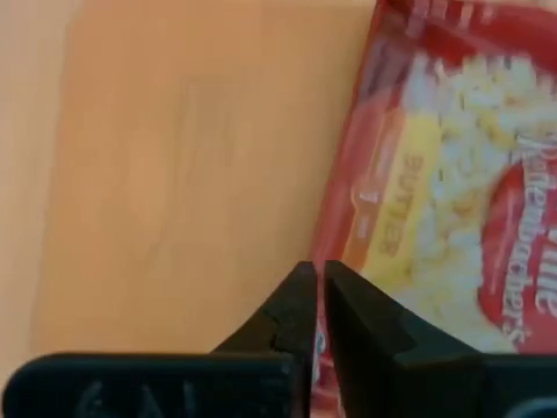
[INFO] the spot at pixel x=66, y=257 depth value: 14.5 centimeters
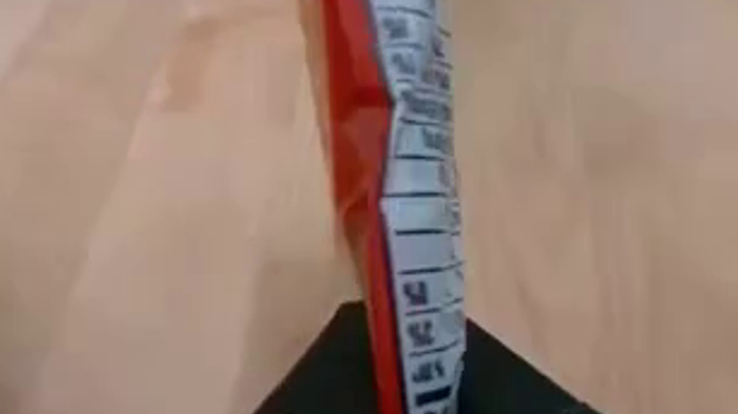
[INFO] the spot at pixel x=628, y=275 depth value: 21.8 centimeters
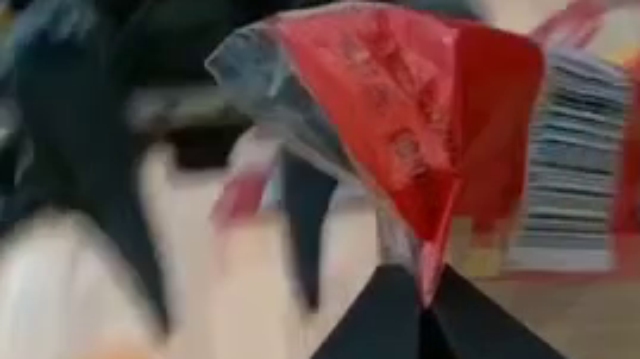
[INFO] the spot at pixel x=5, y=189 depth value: 24.7 centimeters
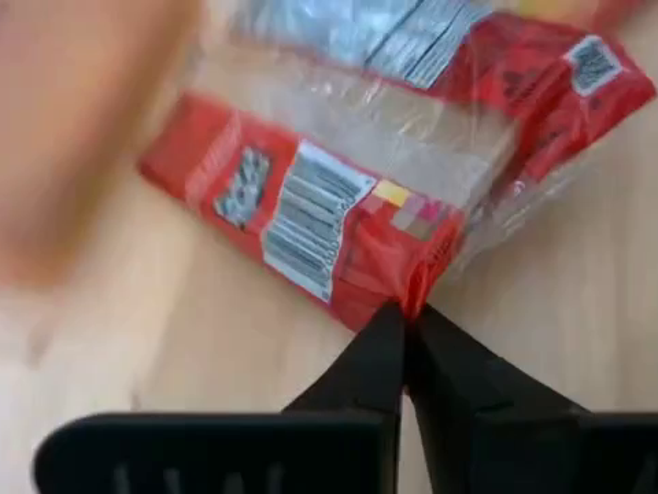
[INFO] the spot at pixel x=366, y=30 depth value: 13.5 centimeters
